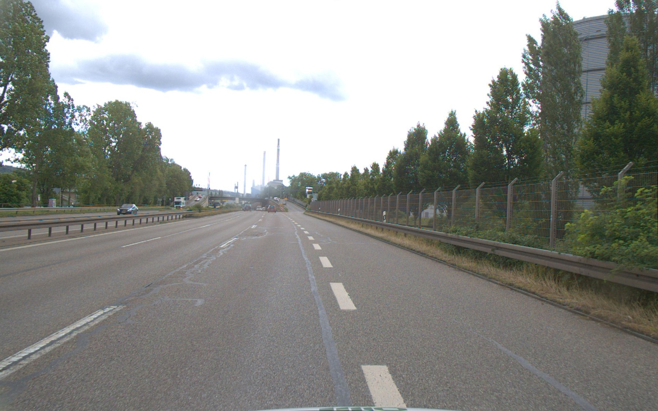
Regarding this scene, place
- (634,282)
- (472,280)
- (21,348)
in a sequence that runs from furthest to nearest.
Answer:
(472,280) > (634,282) > (21,348)

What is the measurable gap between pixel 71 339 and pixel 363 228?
29504mm

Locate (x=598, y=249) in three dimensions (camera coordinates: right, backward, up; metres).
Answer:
(3.62, -7.60, -0.63)

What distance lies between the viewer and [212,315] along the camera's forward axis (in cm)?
761

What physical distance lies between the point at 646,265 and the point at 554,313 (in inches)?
56.3

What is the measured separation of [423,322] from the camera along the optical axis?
7.39 metres

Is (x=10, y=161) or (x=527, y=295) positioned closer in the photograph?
(x=527, y=295)

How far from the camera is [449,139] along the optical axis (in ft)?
99.0

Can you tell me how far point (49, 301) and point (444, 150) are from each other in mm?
24045

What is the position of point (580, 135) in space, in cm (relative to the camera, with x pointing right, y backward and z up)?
(693, -1559, 179)

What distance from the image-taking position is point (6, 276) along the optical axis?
37.4 ft

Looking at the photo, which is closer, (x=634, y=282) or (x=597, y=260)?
(x=634, y=282)

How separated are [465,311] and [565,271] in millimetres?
3066

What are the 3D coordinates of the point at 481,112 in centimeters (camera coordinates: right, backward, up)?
(614, -2306, 357)

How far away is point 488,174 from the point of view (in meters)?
23.9

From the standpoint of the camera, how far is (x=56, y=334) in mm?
6329

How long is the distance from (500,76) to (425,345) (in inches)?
743

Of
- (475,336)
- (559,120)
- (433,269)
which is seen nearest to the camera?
(475,336)

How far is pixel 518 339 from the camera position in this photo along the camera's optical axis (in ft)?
21.2

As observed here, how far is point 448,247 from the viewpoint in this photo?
1705cm

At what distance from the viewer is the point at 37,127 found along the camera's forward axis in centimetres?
6305

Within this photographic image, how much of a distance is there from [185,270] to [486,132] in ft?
47.0

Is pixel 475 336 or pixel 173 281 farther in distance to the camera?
pixel 173 281
